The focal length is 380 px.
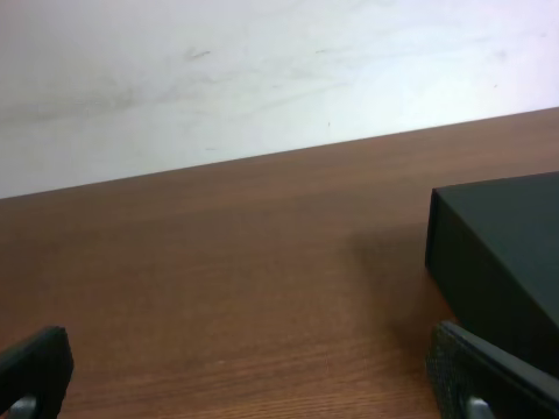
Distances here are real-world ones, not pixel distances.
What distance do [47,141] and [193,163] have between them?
0.230 metres

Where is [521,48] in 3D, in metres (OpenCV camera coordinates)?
(0.364, -0.244, 0.597)

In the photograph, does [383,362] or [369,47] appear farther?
[369,47]

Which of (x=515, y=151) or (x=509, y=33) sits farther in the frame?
(x=509, y=33)

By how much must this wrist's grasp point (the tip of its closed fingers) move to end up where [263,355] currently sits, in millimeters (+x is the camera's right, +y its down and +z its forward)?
(-5, 80, 200)

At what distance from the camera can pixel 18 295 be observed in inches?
15.18

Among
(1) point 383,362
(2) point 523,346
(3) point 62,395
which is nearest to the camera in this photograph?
(3) point 62,395

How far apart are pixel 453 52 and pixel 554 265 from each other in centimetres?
46.0

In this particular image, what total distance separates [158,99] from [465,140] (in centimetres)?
46.4

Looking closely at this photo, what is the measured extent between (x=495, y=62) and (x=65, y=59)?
639 millimetres

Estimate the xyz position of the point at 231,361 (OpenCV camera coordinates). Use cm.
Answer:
(-3.8, 11.9, 29.2)

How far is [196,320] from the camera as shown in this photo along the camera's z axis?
13.08 inches

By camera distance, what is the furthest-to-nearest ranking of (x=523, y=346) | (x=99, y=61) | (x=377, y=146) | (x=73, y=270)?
(x=377, y=146)
(x=99, y=61)
(x=73, y=270)
(x=523, y=346)

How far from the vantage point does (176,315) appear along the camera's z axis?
33.9cm

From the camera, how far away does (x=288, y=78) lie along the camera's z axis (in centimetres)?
57.5

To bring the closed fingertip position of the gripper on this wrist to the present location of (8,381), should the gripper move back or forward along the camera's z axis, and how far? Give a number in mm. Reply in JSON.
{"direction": "back", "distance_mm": 27}

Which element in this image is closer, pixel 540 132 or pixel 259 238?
pixel 259 238

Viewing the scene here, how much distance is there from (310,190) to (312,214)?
0.060 m

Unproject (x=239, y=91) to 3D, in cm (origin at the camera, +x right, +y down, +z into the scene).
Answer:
(-6.2, -18.0, 57.4)

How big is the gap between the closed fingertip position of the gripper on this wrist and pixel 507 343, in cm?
21.4

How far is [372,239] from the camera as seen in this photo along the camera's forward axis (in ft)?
1.328

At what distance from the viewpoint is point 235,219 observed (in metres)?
0.468

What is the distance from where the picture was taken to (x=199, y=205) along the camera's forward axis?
508 millimetres

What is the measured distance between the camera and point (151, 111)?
565mm

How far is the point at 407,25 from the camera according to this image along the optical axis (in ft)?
1.831

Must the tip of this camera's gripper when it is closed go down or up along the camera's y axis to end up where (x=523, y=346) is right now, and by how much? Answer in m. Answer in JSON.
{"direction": "down", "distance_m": 0.044}
